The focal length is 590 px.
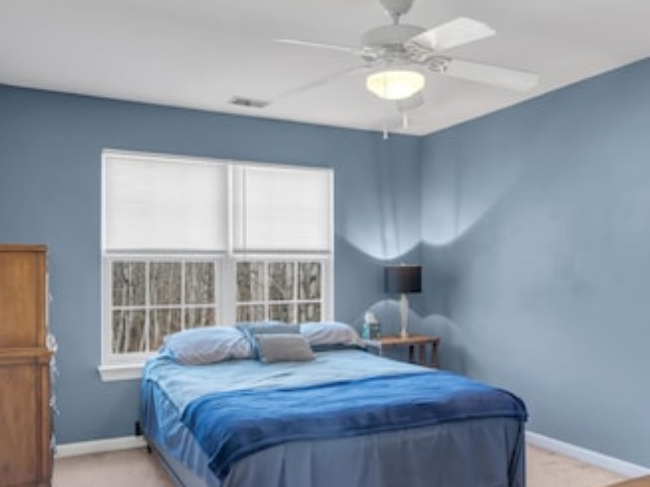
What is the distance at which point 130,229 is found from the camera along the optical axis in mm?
4491

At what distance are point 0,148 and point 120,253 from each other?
41.7 inches

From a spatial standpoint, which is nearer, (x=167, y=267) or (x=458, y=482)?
(x=458, y=482)

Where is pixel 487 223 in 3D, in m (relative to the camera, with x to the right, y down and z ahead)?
(1.33, -0.15, 4.89)

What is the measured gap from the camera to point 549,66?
385cm

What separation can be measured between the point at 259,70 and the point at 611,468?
11.1 ft

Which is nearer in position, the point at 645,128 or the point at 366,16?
the point at 366,16

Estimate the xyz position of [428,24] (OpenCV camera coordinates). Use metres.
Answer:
(0.55, -1.15, 3.24)

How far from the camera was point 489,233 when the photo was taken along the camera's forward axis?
192 inches

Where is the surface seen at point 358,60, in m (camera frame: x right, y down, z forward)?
(0.20, -1.10, 3.69)

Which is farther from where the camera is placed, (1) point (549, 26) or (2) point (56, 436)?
(2) point (56, 436)

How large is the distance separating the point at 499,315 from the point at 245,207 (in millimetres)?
2238

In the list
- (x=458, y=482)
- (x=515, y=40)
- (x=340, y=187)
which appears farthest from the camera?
(x=340, y=187)

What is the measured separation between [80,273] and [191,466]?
6.59ft

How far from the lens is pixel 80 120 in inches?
170

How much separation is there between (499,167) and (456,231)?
0.70 meters

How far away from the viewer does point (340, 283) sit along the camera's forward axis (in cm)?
528

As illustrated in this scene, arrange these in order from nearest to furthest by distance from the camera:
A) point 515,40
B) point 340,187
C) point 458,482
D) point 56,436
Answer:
1. point 458,482
2. point 515,40
3. point 56,436
4. point 340,187

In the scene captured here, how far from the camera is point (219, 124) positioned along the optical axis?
188 inches

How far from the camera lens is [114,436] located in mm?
4265

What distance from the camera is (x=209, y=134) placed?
4.74 m

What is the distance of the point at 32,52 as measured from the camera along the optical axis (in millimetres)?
3539

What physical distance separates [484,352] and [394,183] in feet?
5.72
